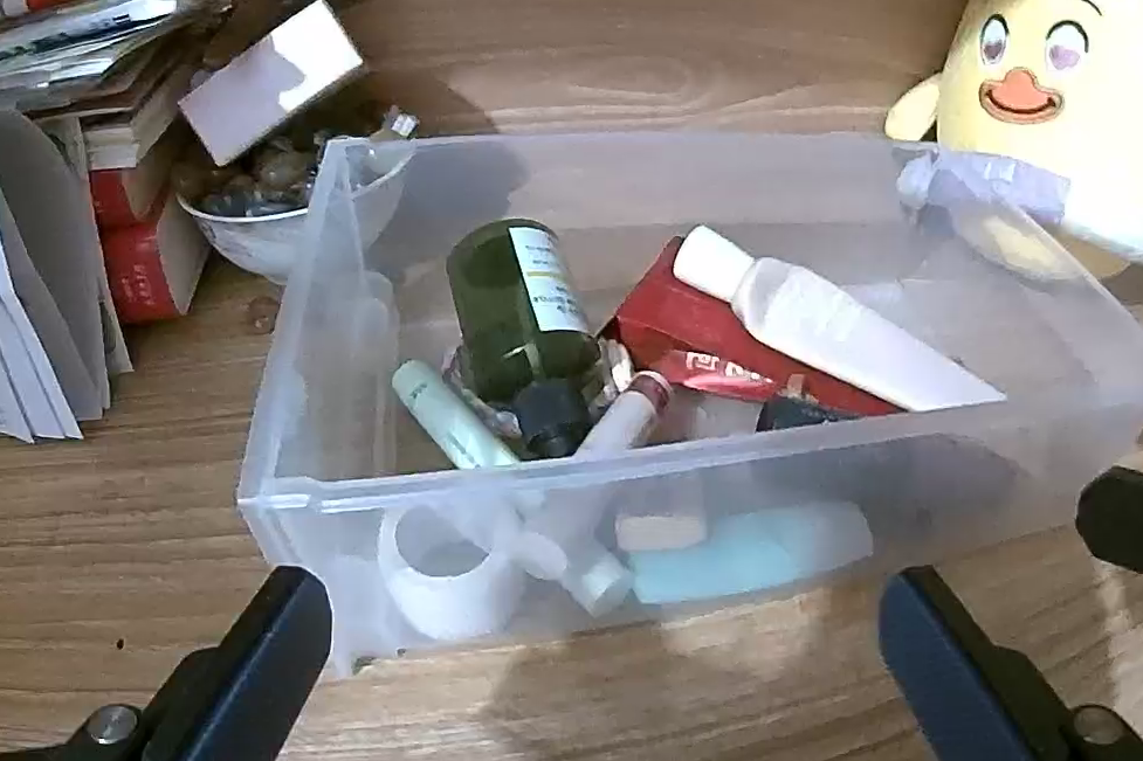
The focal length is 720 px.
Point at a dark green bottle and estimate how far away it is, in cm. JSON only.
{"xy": [531, 346], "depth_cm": 21.1}
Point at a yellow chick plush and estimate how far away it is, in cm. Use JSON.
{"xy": [1071, 71], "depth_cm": 26.0}
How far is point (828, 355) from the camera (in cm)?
22.7
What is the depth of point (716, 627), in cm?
19.1
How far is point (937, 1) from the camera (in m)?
0.350
